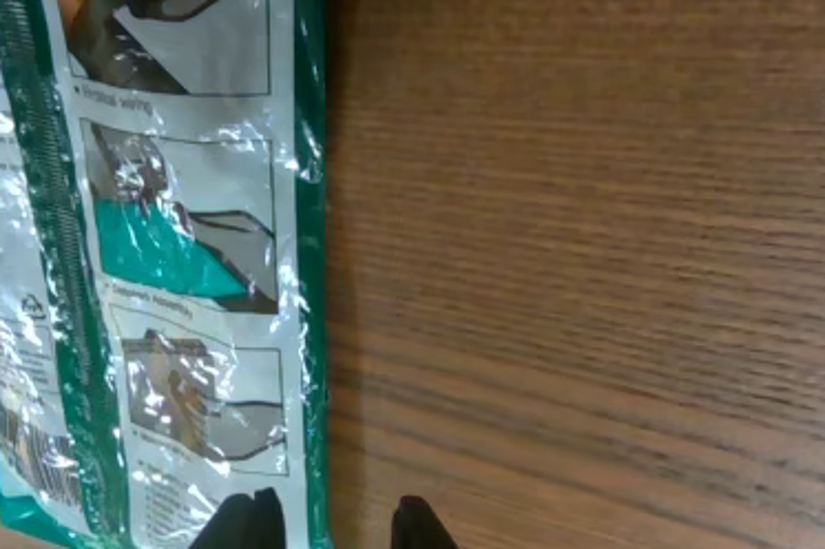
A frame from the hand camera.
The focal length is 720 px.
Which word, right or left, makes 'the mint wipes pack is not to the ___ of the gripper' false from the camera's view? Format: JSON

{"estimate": "left"}

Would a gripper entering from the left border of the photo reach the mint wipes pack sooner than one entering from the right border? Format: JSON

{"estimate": "yes"}

